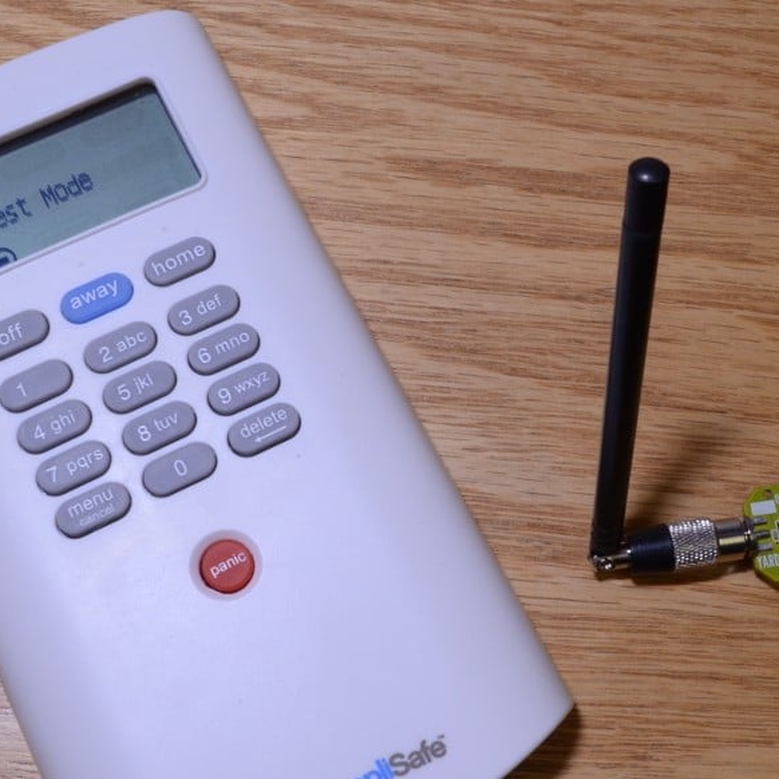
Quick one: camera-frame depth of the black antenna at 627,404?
356 millimetres
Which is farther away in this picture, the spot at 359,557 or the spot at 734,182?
The spot at 734,182
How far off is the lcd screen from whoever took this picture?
395 millimetres
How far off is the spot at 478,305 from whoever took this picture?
418 millimetres
